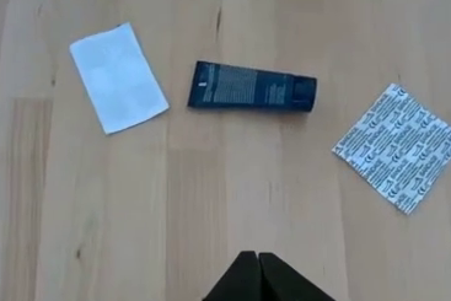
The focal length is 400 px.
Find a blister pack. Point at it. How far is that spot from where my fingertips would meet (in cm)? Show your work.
Where the fingertips would meet: pixel (261, 271), depth: about 10.9 cm
Blister pack: pixel (400, 130), depth: about 34.5 cm
Ahead = object depth - fingertip depth = 34.5 - 10.9 = 23.6 cm
Right of the fingertips: about 14.3 cm
Down from the fingertips: about -8.2 cm
Distance = sqrt(ahead^2 + right^2 + down^2) = sqrt(23.6^2 + 14.3^2 + (-8.2)^2) = 28.8 cm
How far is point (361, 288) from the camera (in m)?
0.310
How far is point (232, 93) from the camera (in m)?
0.325
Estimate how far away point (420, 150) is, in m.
0.343
